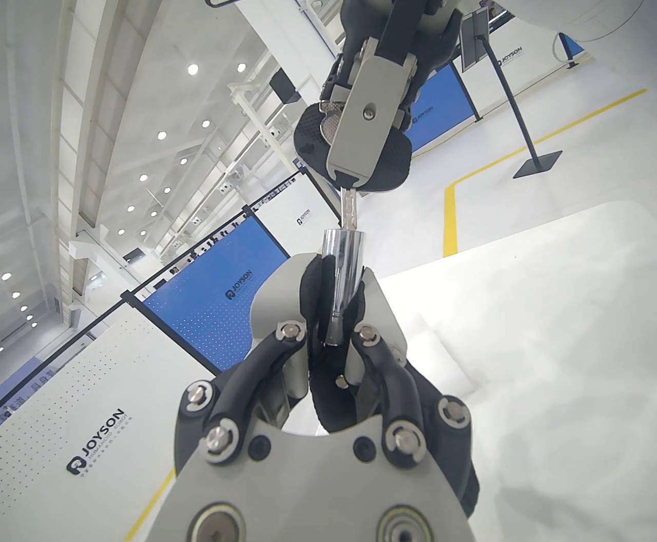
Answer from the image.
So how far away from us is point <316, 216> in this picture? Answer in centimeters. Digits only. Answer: 375.9
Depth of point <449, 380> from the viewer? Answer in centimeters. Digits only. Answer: 36.7
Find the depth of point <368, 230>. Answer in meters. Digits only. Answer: 3.371
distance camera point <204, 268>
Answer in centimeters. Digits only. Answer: 224.4
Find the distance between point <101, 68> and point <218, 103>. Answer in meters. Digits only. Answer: 2.264
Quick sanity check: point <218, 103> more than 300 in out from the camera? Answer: no
